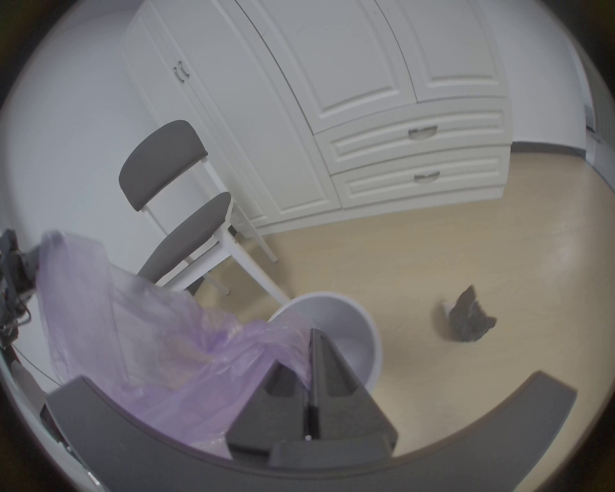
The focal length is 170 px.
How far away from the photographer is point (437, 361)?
292 millimetres

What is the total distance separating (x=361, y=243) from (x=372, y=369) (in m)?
0.561

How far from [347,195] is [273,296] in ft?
1.793

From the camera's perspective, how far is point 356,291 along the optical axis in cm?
54.6

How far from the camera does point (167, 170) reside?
466 millimetres

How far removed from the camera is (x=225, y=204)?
0.399m

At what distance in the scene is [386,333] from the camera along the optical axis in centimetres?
40.9

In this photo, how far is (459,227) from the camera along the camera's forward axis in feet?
1.674

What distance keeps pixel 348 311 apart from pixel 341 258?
15.91 inches

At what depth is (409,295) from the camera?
0.451 meters

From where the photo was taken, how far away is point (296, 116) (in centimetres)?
53.3

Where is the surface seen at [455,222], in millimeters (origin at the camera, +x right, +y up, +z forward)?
(602, 99, 533)

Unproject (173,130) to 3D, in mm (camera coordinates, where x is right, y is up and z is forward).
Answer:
(-488, 421, 418)

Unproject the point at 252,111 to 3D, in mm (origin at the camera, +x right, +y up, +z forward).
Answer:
(-226, 551, 546)

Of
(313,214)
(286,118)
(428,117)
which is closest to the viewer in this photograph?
(428,117)

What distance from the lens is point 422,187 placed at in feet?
1.954

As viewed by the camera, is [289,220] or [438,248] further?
[289,220]

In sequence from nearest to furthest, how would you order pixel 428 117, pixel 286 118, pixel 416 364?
pixel 416 364, pixel 428 117, pixel 286 118

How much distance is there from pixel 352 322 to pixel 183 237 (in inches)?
16.76

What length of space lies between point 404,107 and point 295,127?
407mm

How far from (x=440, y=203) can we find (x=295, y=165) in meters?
0.682

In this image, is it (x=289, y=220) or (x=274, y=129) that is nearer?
(x=274, y=129)

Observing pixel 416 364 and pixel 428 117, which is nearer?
pixel 416 364
